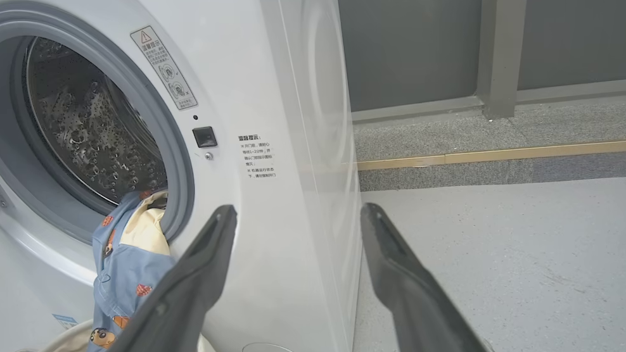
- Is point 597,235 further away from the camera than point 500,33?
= No.
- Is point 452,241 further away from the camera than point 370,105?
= No.
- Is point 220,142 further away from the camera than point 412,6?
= No.
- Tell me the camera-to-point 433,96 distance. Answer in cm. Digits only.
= 117.6
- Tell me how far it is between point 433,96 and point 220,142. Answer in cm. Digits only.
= 103.7
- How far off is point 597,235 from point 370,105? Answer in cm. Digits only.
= 77.4
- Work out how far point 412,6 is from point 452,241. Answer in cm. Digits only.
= 76.1
